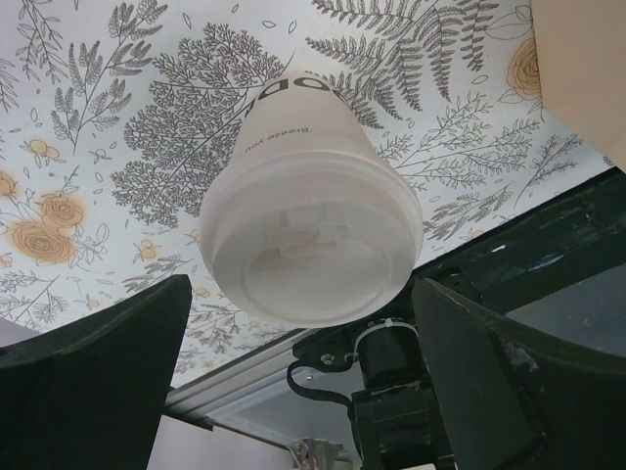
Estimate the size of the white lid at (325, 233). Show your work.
Physical size: about 8.1 cm
Edge pixels: (204, 261), (420, 212)
Apparent size = sqrt((420 - 204)^2 + (261 - 212)^2) = 221 px
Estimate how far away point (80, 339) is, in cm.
8.3
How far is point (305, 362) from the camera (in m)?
0.437
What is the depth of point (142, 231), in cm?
29.1
